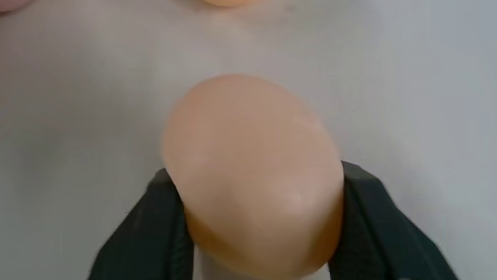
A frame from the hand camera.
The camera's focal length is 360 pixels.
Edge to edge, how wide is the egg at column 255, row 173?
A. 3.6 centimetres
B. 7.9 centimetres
A.
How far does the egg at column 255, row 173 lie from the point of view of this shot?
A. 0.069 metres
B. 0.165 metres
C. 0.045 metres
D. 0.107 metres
A.
